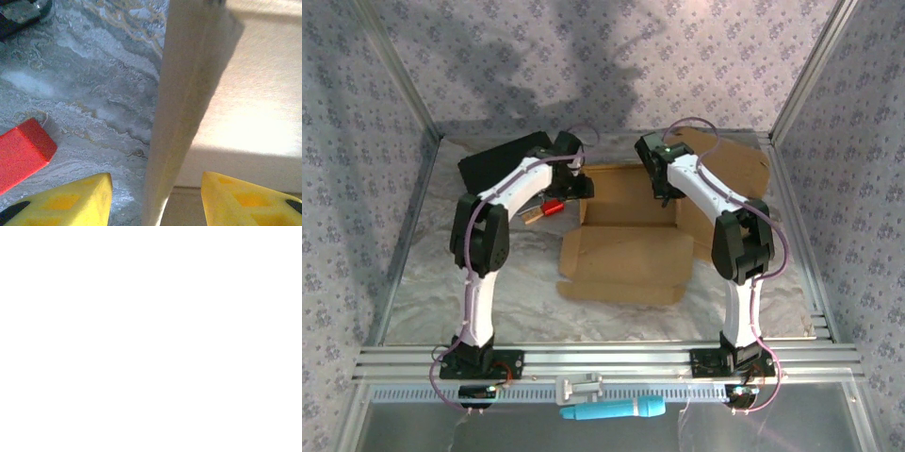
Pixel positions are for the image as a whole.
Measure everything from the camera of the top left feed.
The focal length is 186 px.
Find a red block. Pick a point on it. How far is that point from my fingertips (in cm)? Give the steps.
Where the fingertips would meet: pixel (155, 182), depth ≈ 9.3 cm
Red block: pixel (24, 153), depth ≈ 11.0 cm
Ahead = object depth - fingertip depth = 11.0 - 9.3 = 1.7 cm
Right of the fingertips ≈ -7.9 cm
Down from the fingertips ≈ -1.1 cm
Distance = √(ahead² + right² + down²) = √(1.7² + (-7.9)² + (-1.1)²) = 8.2 cm
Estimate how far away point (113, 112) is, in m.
0.151
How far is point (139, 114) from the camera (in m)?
0.157
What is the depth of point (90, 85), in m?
0.142
